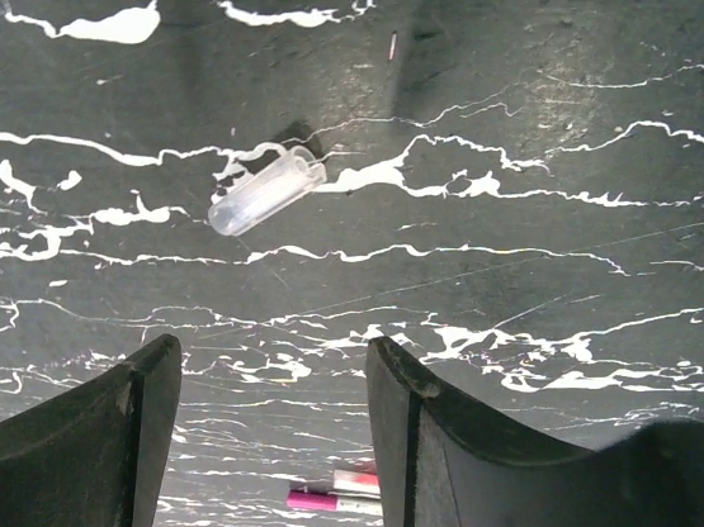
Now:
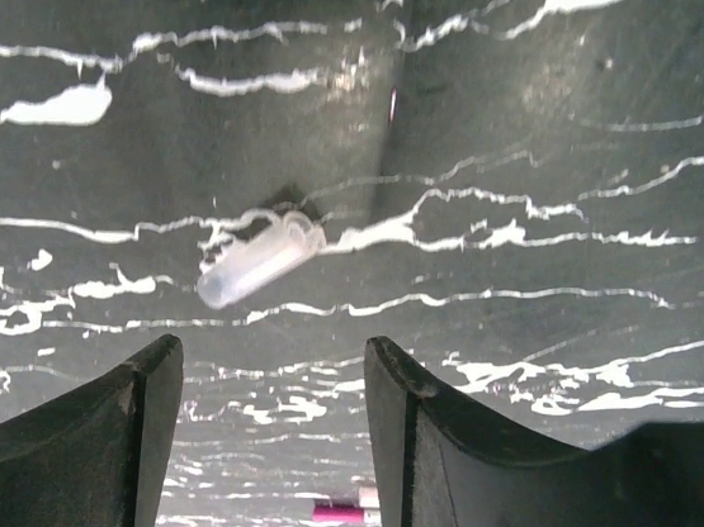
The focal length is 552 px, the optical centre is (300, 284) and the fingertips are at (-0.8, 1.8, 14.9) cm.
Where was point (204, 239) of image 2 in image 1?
[219, 169]
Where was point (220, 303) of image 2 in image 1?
[225, 239]
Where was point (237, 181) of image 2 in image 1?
[255, 112]
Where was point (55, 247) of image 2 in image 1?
[85, 168]
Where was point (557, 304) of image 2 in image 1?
[527, 264]
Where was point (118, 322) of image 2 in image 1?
[130, 254]
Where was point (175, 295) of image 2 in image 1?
[186, 228]
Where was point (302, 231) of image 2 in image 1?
[306, 167]
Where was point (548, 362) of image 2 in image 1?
[518, 331]
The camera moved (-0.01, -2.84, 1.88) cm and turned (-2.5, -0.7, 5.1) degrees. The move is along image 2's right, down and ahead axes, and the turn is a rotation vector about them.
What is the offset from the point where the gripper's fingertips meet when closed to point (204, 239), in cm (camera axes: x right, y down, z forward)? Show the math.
In image 1: (219, 169)
Lens distortion: small
Corrected for the turn = (219, 169) rotated by (2.5, 0.7, -5.1) degrees = (214, 151)
Parallax in y = 151 − 239 = -88 px
Pixels from centre = 151 − 284 = -133 px
Depth = (focal length × move down − pixels from centre × move ahead) ÷ parallax = (552 × (-2.84) − (-133) × 1.88) ÷ (-88) = (-1567.68 − (-250.04)) ÷ (-88) = -1317.64 ÷ (-88) = 15.0 cm
Right of the camera = (x − centre x) × depth ÷ focal length = (204 − 300) × 15.0 ÷ 552 = -2.6 cm
Down from the camera = (y − centre y) × depth ÷ focal length = (239 − 284) × 15.0 ÷ 552 = -1.2 cm
From the fingertips = (right, down, depth) − fingertips = (-2.6, -1.2, 15.0) − (-0.8, 1.8, 14.9) = (-1.8, -3.0, 0.1) cm
Would closing now pinch that exact spot? no
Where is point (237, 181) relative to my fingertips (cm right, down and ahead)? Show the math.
In image 1: (255, 112)
Lens distortion: small
Corrected for the turn = (255, 112) rotated by (2.5, 0.7, -5.1) degrees = (245, 90)
Parallax in y = 90 − 181 = -91 px
Pixels from centre = 90 − 284 = -194 px
Depth = (focal length × move down − pixels from centre × move ahead) ÷ parallax = (552 × (-2.84) − (-194) × 1.88) ÷ (-91) = (-1567.68 − (-364.72)) ÷ (-91) = -1202.96 ÷ (-91) = 13.2 cm
Right of the camera = (x − centre x) × depth ÷ focal length = (237 − 300) × 13.2 ÷ 552 = -1.5 cm
Down from the camera = (y − centre y) × depth ÷ focal length = (181 − 284) × 13.2 ÷ 552 = -2.5 cm
From the fingertips = (right, down, depth) − fingertips = (-1.5, -2.5, 13.2) − (-0.8, 1.8, 14.9) = (-0.7, -4.3, -1.7) cm
Would closing now pinch that exact spot? no
